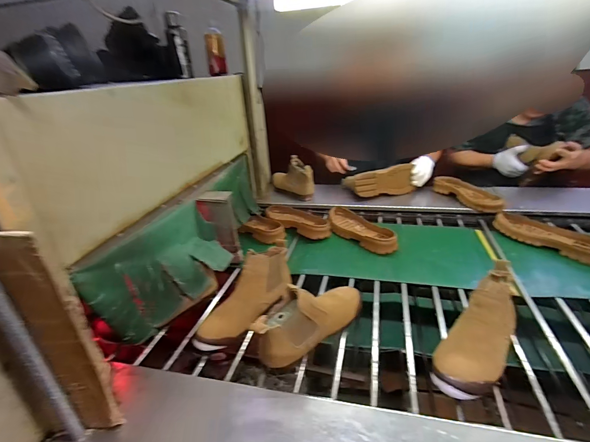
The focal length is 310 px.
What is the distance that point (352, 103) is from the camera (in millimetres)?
1499

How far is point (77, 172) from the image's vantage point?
534 mm

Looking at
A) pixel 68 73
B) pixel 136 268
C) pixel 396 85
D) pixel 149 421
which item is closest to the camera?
pixel 68 73

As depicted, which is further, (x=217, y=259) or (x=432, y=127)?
(x=432, y=127)

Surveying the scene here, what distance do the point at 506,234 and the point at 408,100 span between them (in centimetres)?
72.8

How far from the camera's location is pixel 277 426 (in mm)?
505

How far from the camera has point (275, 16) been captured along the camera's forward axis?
4.277 feet

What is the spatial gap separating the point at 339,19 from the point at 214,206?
38.38 inches

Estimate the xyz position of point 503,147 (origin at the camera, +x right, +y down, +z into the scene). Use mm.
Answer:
(954, -336, 1437)

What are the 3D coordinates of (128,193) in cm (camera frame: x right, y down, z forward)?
(-35.0, -5.8, 66.1)

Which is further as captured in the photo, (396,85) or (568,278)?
(396,85)

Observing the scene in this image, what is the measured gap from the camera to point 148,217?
2.424 ft

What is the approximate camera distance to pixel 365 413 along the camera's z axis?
0.506m

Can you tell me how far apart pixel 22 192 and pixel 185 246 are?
1.274 ft

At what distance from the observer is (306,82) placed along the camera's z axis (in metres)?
1.476

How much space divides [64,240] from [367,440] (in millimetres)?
571

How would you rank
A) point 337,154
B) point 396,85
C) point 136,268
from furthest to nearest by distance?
point 337,154, point 396,85, point 136,268

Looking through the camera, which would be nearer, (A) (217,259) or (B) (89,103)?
(B) (89,103)

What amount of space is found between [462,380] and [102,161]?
2.470ft

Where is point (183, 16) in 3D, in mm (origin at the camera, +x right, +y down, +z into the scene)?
(-406, -747, 1148)

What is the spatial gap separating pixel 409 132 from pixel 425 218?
0.522 metres

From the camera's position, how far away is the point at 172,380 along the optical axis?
2.011 ft

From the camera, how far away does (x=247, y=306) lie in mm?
714
